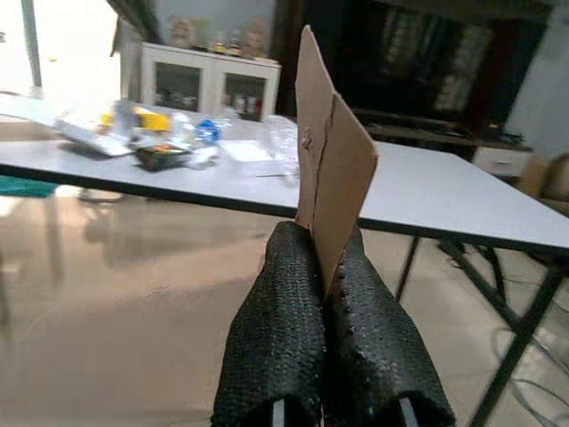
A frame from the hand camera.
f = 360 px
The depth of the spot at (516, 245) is 0.618 metres.
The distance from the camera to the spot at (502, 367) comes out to 0.775 metres.
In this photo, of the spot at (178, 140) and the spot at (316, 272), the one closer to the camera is the spot at (316, 272).
